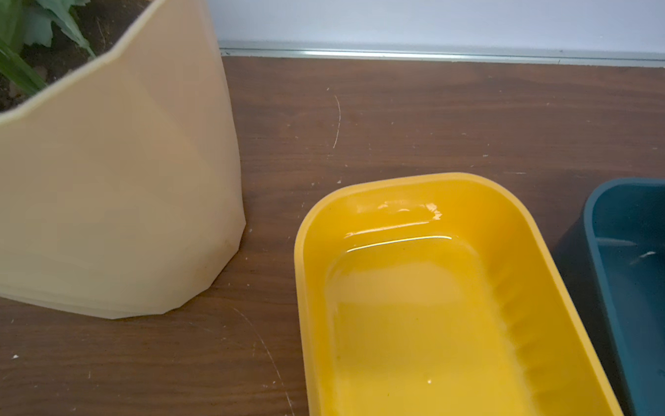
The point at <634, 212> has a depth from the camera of 27 cm.
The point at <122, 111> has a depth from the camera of 13 cm.
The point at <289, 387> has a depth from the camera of 23 cm.
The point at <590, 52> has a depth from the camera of 43 cm.
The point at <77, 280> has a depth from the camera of 17 cm.
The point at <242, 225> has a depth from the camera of 27 cm.
